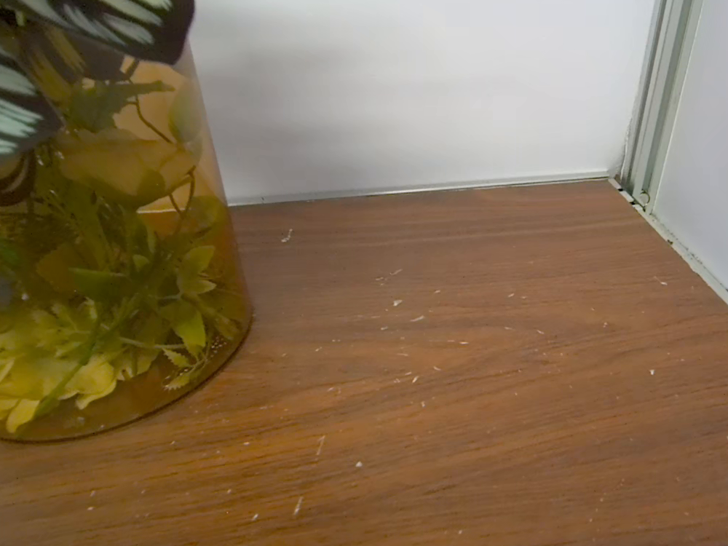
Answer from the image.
Which is closest to the camera between the spot at [201, 494] and the spot at [544, 311]?
Answer: The spot at [201, 494].
What depth would a depth sensor at the camera report for the spot at [631, 447]?
Answer: 21.5 cm.
Is it the case that the spot at [161, 302] is closer to the camera than the spot at [330, 210]? Reply YES or NO.
Answer: YES.
How far does the spot at [578, 430] lie from the point of view of this shot?
Answer: 22.9 cm.
